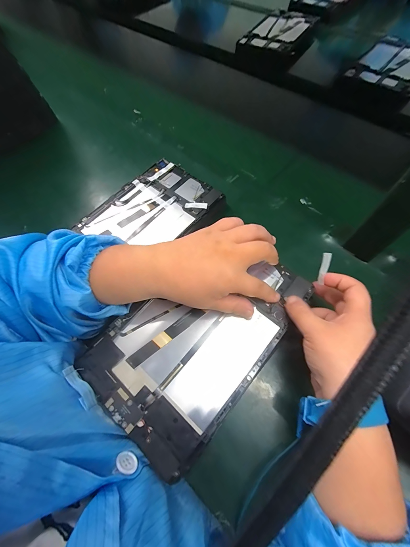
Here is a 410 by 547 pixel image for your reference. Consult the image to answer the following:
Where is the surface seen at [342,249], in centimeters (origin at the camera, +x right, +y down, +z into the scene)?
(20.3, -3.5, 34.0)

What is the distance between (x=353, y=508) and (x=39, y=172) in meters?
0.796

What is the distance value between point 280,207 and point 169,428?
34.5 cm

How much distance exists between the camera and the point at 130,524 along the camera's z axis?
15.7 centimetres

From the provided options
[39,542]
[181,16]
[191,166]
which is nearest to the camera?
[39,542]

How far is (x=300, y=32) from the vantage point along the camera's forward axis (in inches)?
25.59

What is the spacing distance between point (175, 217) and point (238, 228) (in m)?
0.155

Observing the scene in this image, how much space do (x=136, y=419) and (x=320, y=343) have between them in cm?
18.2

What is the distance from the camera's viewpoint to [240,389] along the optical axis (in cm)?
22.3

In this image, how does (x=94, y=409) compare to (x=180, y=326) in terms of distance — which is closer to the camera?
(x=94, y=409)

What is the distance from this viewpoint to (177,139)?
0.474 m

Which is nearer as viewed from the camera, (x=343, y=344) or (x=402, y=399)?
(x=343, y=344)

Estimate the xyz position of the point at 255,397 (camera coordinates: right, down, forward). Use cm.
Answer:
(5.8, 14.3, 26.5)

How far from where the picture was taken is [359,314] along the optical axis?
207 mm

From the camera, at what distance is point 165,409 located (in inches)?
8.52

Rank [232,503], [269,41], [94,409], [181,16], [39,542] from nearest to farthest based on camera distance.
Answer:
[39,542] < [94,409] < [232,503] < [269,41] < [181,16]

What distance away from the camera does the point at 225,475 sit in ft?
0.777

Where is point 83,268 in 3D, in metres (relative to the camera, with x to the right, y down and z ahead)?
(-0.121, -0.005, 0.229)

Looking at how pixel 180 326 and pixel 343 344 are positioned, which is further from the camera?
pixel 180 326

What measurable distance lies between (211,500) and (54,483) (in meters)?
0.158

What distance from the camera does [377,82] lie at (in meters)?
0.501

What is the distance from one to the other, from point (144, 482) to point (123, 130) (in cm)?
57.4

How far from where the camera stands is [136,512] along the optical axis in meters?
0.167
